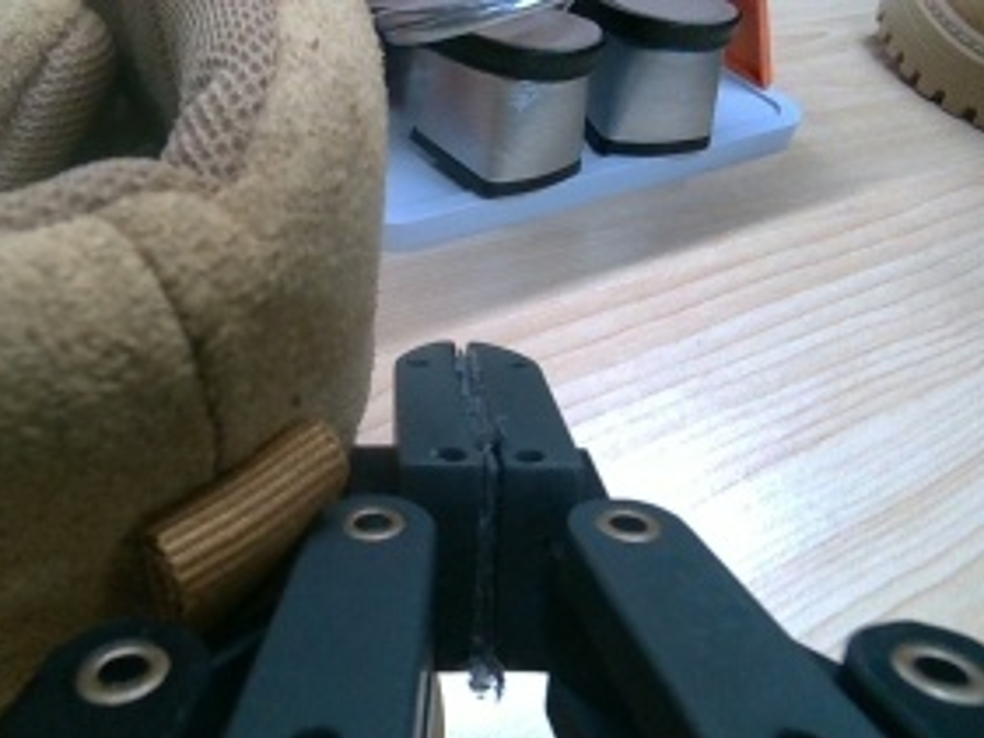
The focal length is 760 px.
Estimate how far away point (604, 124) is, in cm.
30.1
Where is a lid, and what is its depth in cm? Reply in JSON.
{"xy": [537, 47], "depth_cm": 24.3}
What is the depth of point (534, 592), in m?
0.09
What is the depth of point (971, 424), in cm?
24.3
